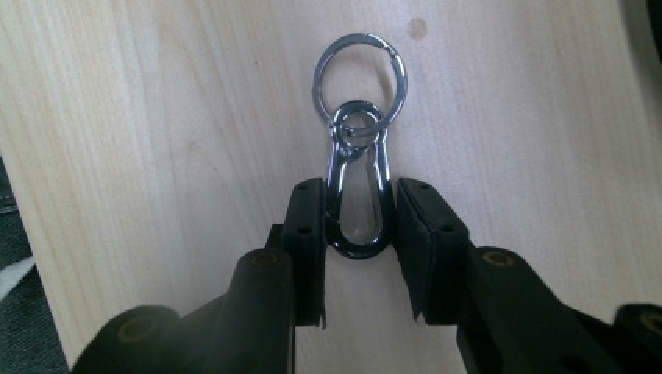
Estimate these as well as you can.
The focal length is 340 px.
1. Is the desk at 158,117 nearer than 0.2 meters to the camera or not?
Yep.
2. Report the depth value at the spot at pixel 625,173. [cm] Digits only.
10.4
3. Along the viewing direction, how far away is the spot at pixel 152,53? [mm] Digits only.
112
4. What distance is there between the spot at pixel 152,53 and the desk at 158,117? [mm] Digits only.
21
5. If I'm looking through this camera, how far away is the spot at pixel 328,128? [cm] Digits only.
10.9
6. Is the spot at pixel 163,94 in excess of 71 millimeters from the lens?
Yep.
